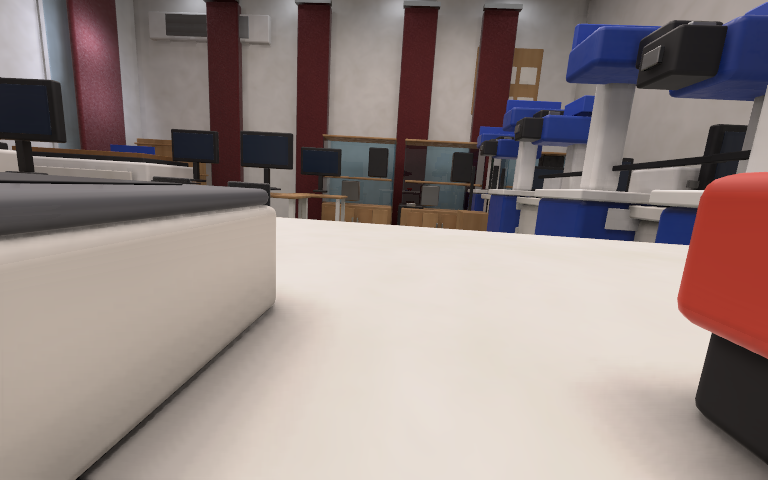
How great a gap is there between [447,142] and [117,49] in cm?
556.9

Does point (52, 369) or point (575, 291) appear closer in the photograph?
point (52, 369)

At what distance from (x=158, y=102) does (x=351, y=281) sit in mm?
7423

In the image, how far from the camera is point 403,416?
103mm

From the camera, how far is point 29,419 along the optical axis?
62 mm

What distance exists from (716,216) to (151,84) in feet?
25.34

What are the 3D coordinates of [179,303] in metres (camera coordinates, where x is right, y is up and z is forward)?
(-0.067, -0.021, 0.102)

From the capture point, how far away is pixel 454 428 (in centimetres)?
9.9

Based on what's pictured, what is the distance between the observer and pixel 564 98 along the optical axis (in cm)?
533.9

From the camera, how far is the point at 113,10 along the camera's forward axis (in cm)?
496.6

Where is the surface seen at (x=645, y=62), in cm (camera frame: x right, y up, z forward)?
(98.3, 66.8, 117.0)

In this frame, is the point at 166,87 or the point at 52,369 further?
the point at 166,87

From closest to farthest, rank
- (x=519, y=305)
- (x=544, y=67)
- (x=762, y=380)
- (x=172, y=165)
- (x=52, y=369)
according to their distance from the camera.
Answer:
1. (x=52, y=369)
2. (x=762, y=380)
3. (x=519, y=305)
4. (x=172, y=165)
5. (x=544, y=67)

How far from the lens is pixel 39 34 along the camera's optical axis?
4194mm

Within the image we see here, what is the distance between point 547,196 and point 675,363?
73.67 inches

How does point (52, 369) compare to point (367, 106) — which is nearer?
point (52, 369)

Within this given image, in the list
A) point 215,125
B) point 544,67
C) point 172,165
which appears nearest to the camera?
point 172,165

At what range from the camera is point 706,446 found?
3.85 inches

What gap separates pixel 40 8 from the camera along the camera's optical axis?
13.649ft

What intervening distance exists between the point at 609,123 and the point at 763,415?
7.081 feet

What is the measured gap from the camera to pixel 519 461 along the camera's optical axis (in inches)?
3.47

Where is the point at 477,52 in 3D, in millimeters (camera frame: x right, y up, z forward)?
(1594, 3196, 5302)

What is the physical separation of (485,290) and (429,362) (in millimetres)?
121
